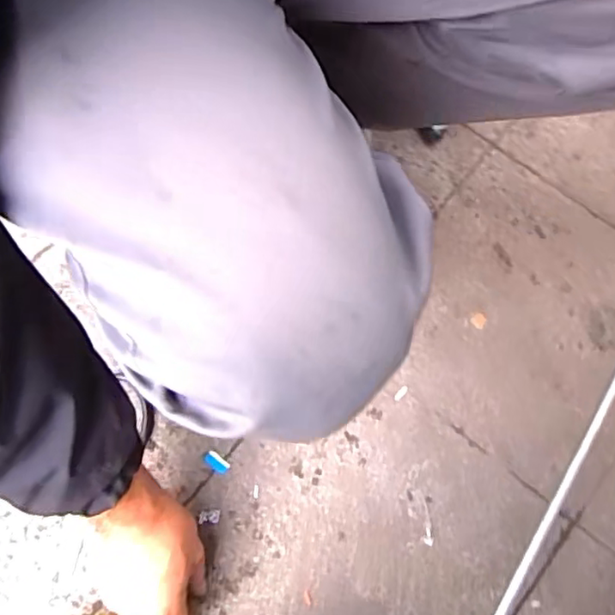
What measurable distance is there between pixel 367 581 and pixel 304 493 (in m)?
0.099

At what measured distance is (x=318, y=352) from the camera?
0.249 m

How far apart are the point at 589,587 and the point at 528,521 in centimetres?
7.9

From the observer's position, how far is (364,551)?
0.581 meters

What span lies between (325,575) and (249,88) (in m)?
0.470

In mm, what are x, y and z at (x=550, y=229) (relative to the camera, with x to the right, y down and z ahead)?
(277, -89, 691)

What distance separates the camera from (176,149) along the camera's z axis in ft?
0.818

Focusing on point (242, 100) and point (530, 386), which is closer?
point (242, 100)

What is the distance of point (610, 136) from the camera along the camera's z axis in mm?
728

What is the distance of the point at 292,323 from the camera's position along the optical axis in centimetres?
24.4

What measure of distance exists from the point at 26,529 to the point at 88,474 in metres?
0.253

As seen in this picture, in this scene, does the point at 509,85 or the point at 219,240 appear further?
the point at 509,85

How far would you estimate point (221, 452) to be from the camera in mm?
607

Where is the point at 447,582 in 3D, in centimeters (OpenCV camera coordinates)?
(13.3, 26.1, 57.4)

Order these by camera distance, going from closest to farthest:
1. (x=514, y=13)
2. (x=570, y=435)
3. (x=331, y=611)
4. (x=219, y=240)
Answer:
(x=219, y=240) < (x=514, y=13) < (x=331, y=611) < (x=570, y=435)

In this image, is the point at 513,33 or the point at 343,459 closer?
the point at 513,33

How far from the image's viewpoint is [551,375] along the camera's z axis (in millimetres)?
643

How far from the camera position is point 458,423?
2.044 feet

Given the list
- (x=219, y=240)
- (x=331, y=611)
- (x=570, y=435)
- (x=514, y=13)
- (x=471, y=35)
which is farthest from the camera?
(x=570, y=435)

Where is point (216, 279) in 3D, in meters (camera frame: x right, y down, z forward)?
(-0.037, -0.011, 0.244)

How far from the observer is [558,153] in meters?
0.727

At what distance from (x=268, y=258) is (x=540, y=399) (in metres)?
0.484

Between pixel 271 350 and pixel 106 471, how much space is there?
0.215 meters
